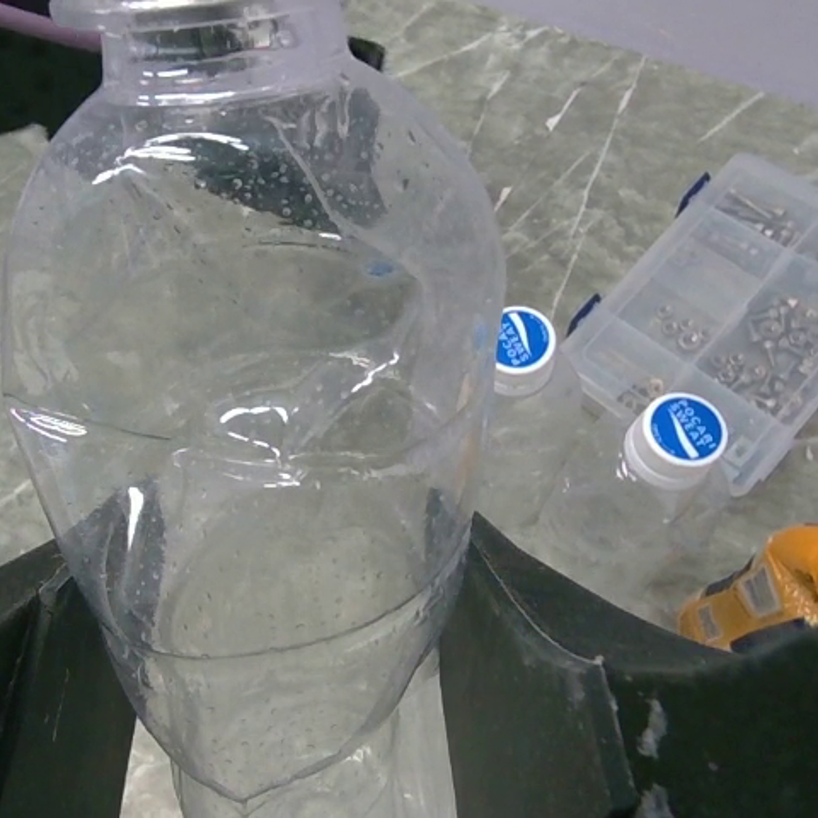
What's the grasp width for the white cap @ column 673, row 443? No need to be exact. Tell me briefly. -> 4 cm or so.
